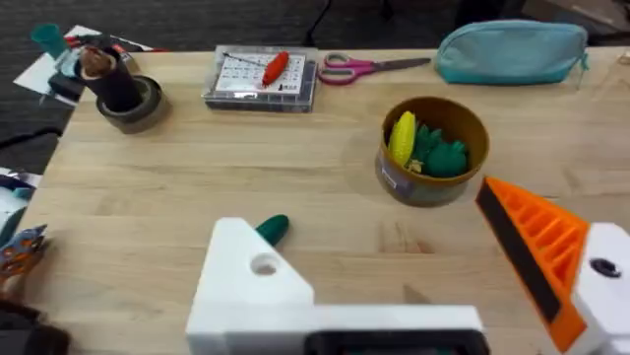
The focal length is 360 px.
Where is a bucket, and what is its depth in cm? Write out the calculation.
Pixel: (418, 188)
Edge pixels: (423, 206), (442, 99)
Apparent size = √((442 − 423)² + (206 − 99)²) = 109 px
True size ≈ 15.6 cm
Depth = focal length × true size ÷ apparent size = 360 × 15.6 ÷ 109 = 51.5 cm
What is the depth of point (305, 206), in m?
0.550
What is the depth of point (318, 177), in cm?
57.8
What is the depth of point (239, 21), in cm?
235.7
